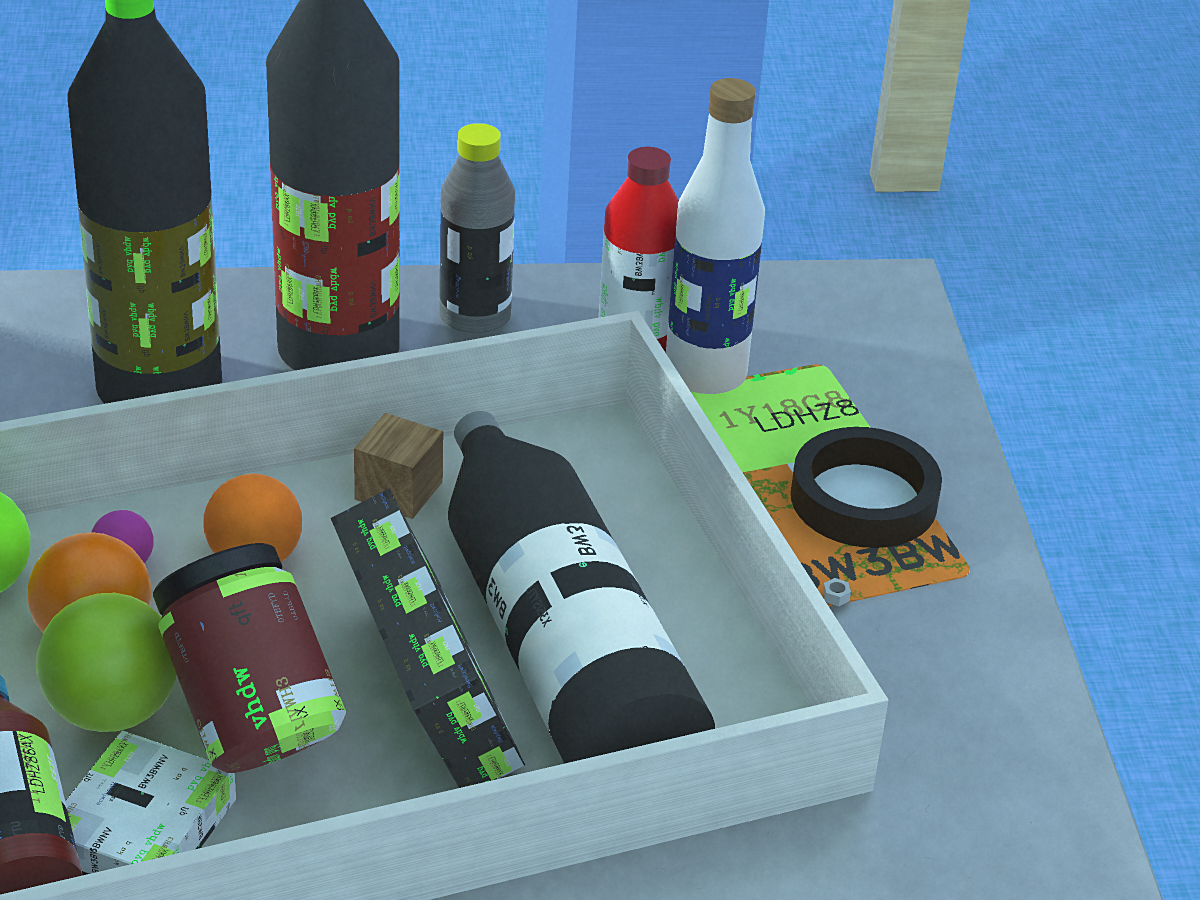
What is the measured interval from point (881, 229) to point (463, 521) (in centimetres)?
202.1

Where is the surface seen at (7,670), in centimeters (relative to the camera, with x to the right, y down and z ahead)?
(-36.0, 13.4, 148.2)

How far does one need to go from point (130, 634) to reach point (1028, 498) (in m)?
1.797

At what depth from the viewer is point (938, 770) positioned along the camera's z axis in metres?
1.460

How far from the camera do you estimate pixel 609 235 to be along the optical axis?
172.1 centimetres

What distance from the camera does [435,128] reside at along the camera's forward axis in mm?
3605

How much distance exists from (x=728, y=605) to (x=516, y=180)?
2.014m

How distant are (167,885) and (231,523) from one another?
0.305 metres

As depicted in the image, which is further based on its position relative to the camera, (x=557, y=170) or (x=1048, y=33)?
(x=1048, y=33)

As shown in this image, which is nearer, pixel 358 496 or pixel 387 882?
pixel 387 882

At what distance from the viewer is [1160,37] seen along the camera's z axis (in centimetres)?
393.6

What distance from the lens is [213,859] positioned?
128.0 cm

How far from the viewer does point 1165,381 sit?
320.2cm

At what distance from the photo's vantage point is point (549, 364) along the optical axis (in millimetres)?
1676

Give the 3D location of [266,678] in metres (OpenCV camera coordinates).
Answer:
(-0.183, 0.125, 1.337)

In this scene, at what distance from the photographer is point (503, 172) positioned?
5.656 feet

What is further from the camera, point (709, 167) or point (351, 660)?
point (709, 167)
